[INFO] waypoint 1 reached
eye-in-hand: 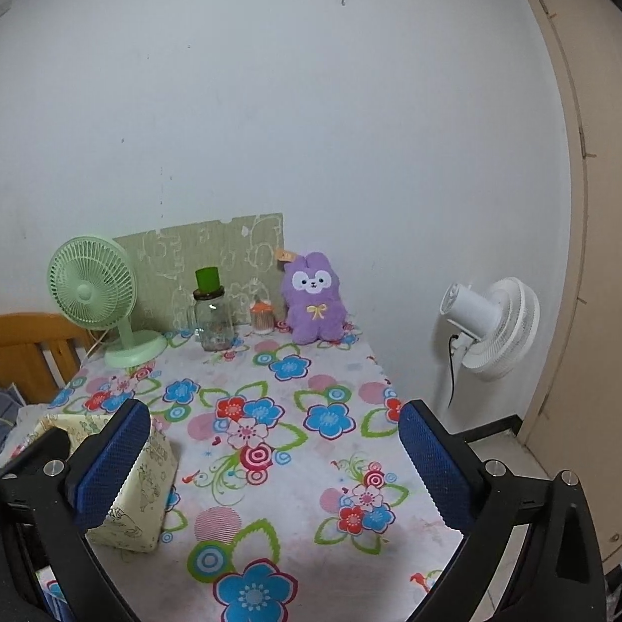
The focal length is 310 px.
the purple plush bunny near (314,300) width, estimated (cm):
13.2
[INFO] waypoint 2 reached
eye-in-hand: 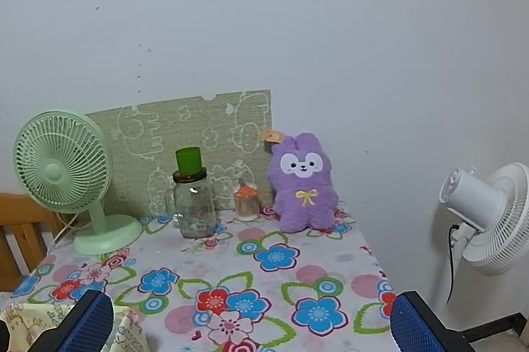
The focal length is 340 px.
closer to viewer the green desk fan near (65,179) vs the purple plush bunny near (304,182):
green desk fan
